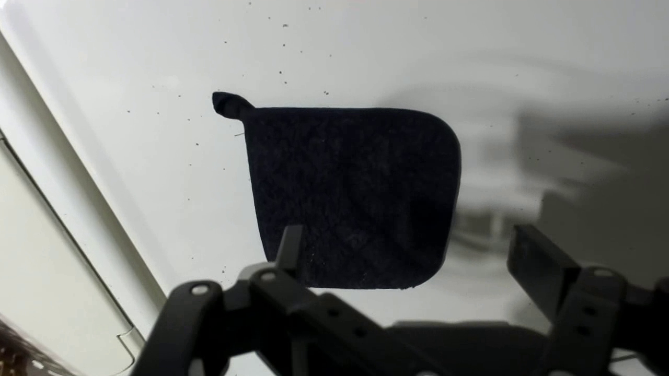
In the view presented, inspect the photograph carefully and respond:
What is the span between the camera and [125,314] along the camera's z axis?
379 millimetres

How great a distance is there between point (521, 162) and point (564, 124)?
39mm

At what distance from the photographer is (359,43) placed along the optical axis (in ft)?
0.833

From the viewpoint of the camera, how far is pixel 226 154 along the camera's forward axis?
29.4cm

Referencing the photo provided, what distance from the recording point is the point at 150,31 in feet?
0.822

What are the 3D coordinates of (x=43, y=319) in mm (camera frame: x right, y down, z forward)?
(-282, 125, 370)

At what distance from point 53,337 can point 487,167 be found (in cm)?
44.0

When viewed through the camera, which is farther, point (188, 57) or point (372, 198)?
point (372, 198)

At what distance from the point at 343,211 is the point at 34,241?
0.864 feet

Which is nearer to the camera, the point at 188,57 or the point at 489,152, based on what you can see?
the point at 188,57

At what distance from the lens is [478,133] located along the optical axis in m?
0.285

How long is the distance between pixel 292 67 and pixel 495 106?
0.147m

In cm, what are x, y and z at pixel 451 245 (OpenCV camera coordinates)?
(10.1, 4.9, 33.6)

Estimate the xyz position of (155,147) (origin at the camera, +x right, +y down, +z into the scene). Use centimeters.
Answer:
(-13.7, -3.2, 29.1)

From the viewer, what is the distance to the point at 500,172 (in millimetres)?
301

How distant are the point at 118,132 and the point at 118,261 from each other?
127 mm

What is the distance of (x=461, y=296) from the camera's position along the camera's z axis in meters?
0.367

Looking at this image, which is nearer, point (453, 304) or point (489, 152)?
point (489, 152)

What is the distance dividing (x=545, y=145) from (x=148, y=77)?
0.292 meters

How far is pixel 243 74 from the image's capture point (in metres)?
0.264

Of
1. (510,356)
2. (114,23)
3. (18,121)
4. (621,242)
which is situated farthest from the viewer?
(621,242)

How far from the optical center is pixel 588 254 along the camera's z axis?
0.341m

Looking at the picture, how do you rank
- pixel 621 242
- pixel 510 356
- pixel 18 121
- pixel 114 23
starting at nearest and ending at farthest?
1. pixel 510 356
2. pixel 114 23
3. pixel 18 121
4. pixel 621 242
